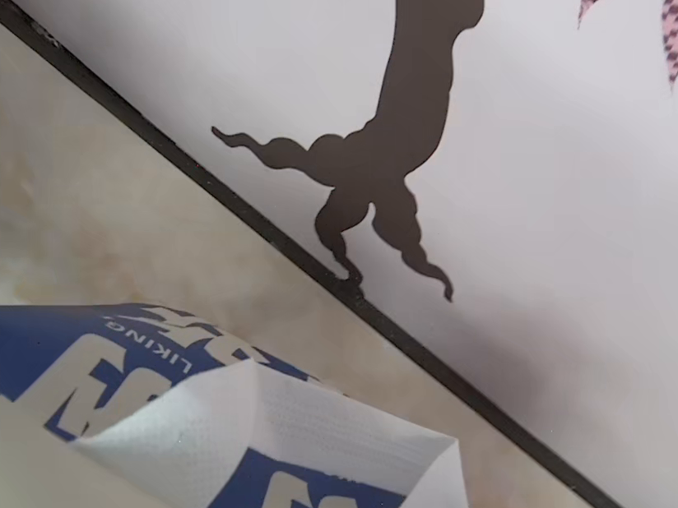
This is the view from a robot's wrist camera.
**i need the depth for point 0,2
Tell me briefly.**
It's roughly 0.522m from the lens.

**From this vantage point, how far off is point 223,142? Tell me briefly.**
That's 0.507m.

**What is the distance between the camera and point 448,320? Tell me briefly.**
Estimated at 0.509m.

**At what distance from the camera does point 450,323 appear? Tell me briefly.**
The camera is 0.510m from point 450,323.

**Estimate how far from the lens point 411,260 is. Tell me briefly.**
0.488m, roughly.

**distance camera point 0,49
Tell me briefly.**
It's 0.478m away.

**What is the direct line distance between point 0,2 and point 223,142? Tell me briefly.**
Around 0.240m.

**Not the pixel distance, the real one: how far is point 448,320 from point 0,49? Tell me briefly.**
It's about 0.444m.

